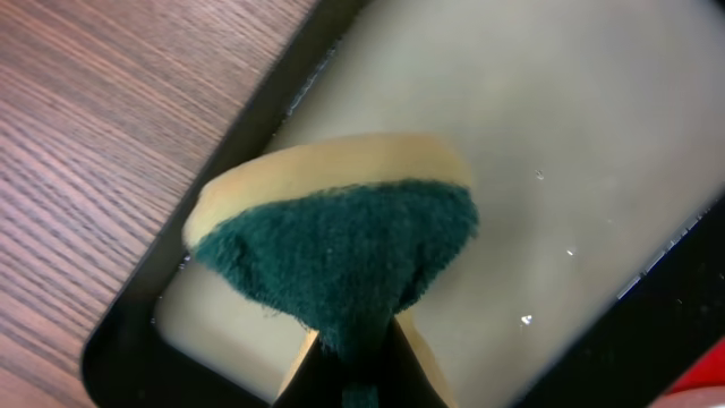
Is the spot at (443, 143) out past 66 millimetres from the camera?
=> yes
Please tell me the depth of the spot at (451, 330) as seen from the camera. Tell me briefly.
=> It's roughly 175 millimetres from the lens.
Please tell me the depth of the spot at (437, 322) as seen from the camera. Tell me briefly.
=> Looks like 174 millimetres.
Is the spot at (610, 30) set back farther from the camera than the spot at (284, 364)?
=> no
